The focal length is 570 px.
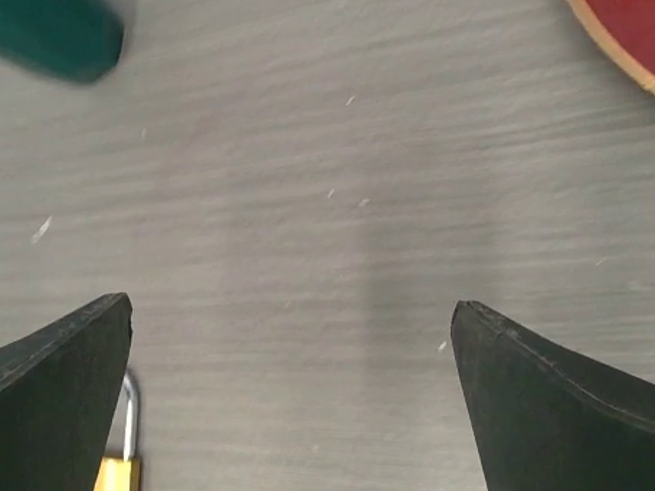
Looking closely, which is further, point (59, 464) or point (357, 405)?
point (357, 405)

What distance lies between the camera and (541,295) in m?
0.283

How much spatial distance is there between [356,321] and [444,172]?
9.5cm

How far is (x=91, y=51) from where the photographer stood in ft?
1.267

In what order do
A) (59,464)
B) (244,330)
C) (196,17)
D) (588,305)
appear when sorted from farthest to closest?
(196,17) → (244,330) → (588,305) → (59,464)

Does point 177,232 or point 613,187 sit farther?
point 177,232

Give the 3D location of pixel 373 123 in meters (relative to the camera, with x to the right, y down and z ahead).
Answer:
(0.027, -0.071, 0.331)

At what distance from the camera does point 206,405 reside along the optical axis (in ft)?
1.121

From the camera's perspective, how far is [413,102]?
0.323m

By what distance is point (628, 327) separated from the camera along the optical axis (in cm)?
26.8

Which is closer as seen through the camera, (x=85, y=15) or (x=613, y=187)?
(x=613, y=187)

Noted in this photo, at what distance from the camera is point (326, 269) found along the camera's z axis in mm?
327

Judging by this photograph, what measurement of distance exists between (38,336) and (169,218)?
27.0 cm

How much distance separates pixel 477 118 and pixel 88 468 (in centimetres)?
25.9

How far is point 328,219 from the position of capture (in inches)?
13.04

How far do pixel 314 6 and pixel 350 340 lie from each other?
0.690 feet

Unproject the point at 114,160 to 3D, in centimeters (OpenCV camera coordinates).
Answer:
(-15.4, -6.1, 40.0)

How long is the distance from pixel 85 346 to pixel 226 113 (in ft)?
0.906

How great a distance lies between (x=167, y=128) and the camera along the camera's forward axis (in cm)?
38.6

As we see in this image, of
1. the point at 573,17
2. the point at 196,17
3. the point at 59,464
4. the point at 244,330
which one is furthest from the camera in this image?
the point at 196,17

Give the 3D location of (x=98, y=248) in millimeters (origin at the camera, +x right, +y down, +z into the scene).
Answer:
(-163, 2, 393)

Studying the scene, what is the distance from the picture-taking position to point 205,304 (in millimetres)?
353

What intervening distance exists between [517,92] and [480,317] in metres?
0.207
